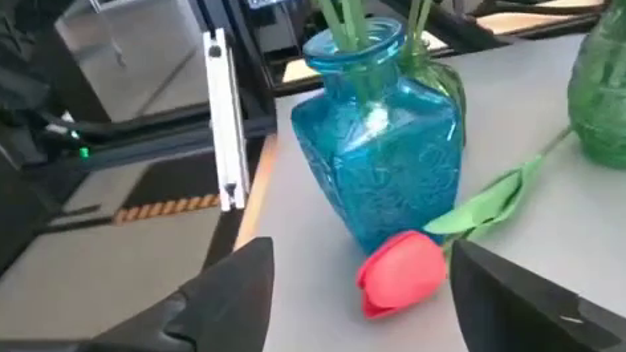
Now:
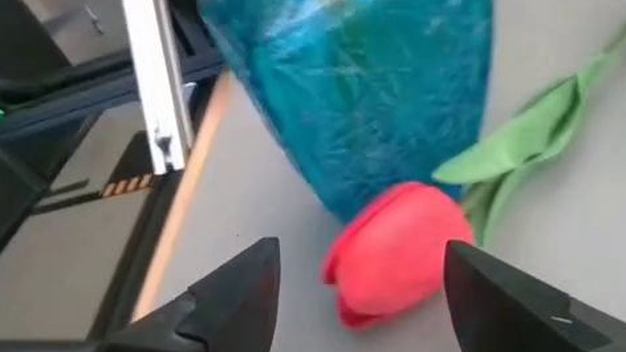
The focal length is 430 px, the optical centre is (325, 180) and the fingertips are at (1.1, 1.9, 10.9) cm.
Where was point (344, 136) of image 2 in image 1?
[375, 202]
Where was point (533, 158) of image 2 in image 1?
[488, 221]
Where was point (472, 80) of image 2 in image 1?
[449, 175]
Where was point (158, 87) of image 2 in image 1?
[229, 148]
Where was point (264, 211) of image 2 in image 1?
[307, 240]
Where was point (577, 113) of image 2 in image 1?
[520, 194]
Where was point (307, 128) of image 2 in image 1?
[355, 197]
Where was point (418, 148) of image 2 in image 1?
[416, 210]
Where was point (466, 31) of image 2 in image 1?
[446, 151]
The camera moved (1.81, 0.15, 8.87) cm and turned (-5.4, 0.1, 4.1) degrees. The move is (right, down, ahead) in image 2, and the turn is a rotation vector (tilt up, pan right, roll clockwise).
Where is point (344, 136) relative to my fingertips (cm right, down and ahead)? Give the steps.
Match in image 1: (375, 202)
Lens distortion: small
With the camera's turn undone = (375, 202) rotated by (5.4, -0.1, -4.1) degrees = (374, 158)
Shift in x = 374 - 344 = 30 px
Pixels from centre = 374 - 325 = 49 px
Depth = (focal length × move right - pixels from centre × move ahead) / shift = (430 × 1.81 - 49 × 8.87) / 30 = (778.3 - 434.63) / 30 = 343.67 / 30 = 11.5 cm
Right of the camera = (x - centre x) × depth / focal length = (344 - 325) × 11.5 / 430 = 0.5 cm
Down from the camera = (y - centre y) × depth / focal length = (136 - 180) × 11.5 / 430 = -1.2 cm
Offset = (right, down, depth) - fingertips = (0.5, -1.2, 11.5) - (1.1, 1.9, 10.9) = (-0.6, -3.1, 0.6) cm
Between the fingers? no
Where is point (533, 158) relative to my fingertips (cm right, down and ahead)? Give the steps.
Match in image 1: (488, 221)
Lens distortion: small
With the camera's turn undone = (488, 221) rotated by (5.4, -0.1, -4.1) degrees = (488, 169)
Shift in x = 488 - 533 = -45 px
Pixels from centre = 488 - 325 = 163 px
Depth = (focal length × move right - pixels from centre × move ahead) / shift = (430 × 1.81 - 163 × 8.87) / (-45) = (778.3 - 1445.81) / (-45) = -667.51 / (-45) = 14.8 cm
Right of the camera = (x - centre x) × depth / focal length = (533 - 325) × 14.8 / 430 = 7.2 cm
Down from the camera = (y - centre y) × depth / focal length = (158 - 180) × 14.8 / 430 = -0.8 cm
Offset = (right, down, depth) - fingertips = (7.2, -0.8, 14.8) - (1.1, 1.9, 10.9) = (6.1, -2.7, 3.9) cm
Between the fingers? no
